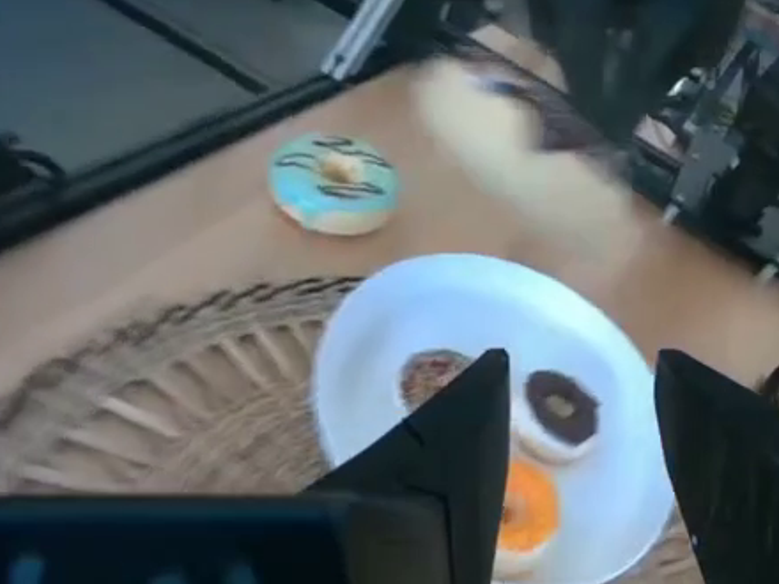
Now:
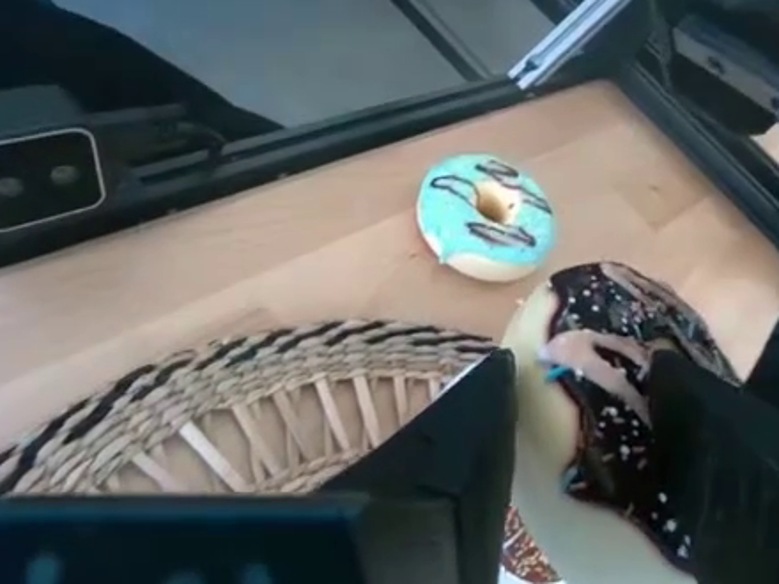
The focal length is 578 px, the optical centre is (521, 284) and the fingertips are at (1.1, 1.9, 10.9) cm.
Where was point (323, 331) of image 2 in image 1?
[214, 301]
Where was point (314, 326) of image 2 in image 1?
[204, 298]
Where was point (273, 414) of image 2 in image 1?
[188, 375]
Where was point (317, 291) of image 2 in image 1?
[198, 272]
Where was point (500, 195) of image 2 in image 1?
[341, 161]
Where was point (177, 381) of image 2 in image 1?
[87, 366]
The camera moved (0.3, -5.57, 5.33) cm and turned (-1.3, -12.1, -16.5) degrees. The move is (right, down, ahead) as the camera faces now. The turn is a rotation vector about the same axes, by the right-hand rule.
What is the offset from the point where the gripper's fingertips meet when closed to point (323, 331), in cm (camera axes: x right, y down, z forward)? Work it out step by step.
Same point in image 1: (214, 301)
Lens distortion: small
Without the rotation = (214, 301) rotated by (1.3, 12.1, 16.5) degrees = (364, 223)
Parallax in y = 223 - 331 = -108 px
Pixels from centre = 223 - 284 = -61 px
Depth = (focal length × move down - pixels from centre × move ahead) / parallax = (578 × (-5.57) - (-61) × 5.33) / (-108) = (-3219.46 - (-325.13)) / (-108) = -2894.33 / (-108) = 26.8 cm
Right of the camera = (x - centre x) × depth / focal length = (323 - 521) × 26.8 / 578 = -9.2 cm
Down from the camera = (y - centre y) × depth / focal length = (331 - 284) × 26.8 / 578 = 2.2 cm
Offset = (right, down, depth) - fingertips = (-9.2, 2.2, 26.8) - (1.1, 1.9, 10.9) = (-10.3, 0.3, 15.9) cm
If I closed now, would that point be between the fingertips? no
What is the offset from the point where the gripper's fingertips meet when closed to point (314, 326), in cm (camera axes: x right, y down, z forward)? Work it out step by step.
Same point in image 1: (204, 298)
Lens distortion: small
Without the rotation = (204, 298) rotated by (1.3, 12.1, 16.5) degrees = (356, 218)
Parallax in y = 218 - 326 = -108 px
Pixels from centre = 218 - 284 = -66 px
Depth = (focal length × move down - pixels from centre × move ahead) / parallax = (578 × (-5.57) - (-66) × 5.33) / (-108) = (-3219.46 - (-351.78)) / (-108) = -2867.68 / (-108) = 26.6 cm
Right of the camera = (x - centre x) × depth / focal length = (314 - 521) × 26.6 / 578 = -9.5 cm
Down from the camera = (y - centre y) × depth / focal length = (326 - 284) × 26.6 / 578 = 1.9 cm
Offset = (right, down, depth) - fingertips = (-9.5, 1.9, 26.6) - (1.1, 1.9, 10.9) = (-10.6, 0.0, 15.7) cm
If I closed now, would that point be between the fingertips? no
